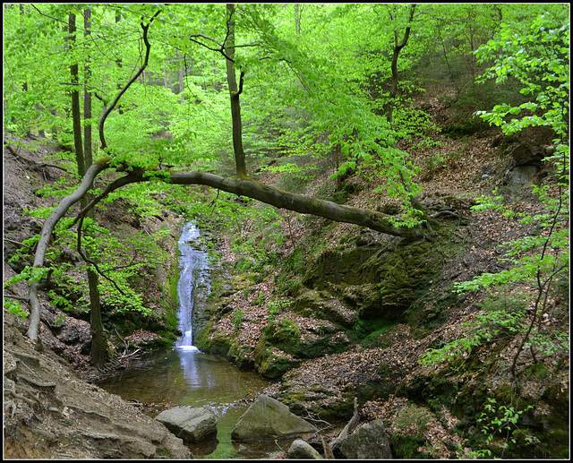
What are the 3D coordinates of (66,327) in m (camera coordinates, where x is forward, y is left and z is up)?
(10.10, 6.30, -2.75)

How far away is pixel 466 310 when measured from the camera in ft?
22.6

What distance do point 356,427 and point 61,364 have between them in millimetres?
6060

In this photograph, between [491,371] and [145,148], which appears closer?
[491,371]

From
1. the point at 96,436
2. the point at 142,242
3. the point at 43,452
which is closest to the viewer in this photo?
the point at 43,452

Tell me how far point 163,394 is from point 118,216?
29.5ft

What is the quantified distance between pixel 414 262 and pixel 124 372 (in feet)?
28.0

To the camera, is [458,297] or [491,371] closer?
[491,371]

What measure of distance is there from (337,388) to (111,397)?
14.8ft

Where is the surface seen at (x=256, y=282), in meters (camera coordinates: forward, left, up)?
(14.39, 1.23, -2.08)

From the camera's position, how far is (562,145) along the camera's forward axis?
3.95m

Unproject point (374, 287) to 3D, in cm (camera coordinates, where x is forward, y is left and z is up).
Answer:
(918, -230, -147)

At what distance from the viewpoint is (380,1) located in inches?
356

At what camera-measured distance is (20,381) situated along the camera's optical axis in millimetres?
4359

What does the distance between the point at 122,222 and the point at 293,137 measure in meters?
8.13

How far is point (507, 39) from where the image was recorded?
457cm

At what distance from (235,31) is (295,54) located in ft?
5.66

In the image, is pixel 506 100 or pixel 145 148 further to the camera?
pixel 506 100

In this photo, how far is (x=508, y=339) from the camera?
546 cm

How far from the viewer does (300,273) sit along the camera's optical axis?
1227cm

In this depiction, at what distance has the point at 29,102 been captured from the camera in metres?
7.04

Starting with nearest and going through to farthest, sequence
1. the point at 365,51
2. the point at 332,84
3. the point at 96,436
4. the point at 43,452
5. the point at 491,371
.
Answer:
the point at 43,452, the point at 96,436, the point at 491,371, the point at 332,84, the point at 365,51

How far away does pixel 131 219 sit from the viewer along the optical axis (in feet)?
51.6
